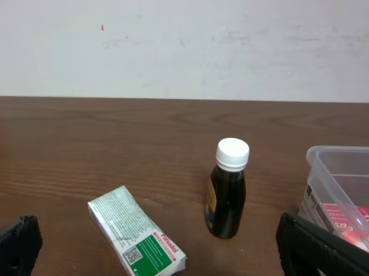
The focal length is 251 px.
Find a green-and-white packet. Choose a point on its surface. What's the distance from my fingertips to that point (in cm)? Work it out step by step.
Where the fingertips would meet: pixel (150, 226), depth ≈ 9.5 cm
Green-and-white packet: pixel (135, 242), depth ≈ 24.1 cm
Forward = object depth - fingertip depth = 24.1 - 9.5 = 14.6 cm
Right of the fingertips ≈ -1.6 cm
Down from the fingertips ≈ 6.6 cm
Straight-line distance = √(forward² + right² + down²) = √(14.6² + (-1.6)² + 6.6²) = 16.1 cm
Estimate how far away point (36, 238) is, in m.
0.10
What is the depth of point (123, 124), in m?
0.51
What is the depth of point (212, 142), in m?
0.44
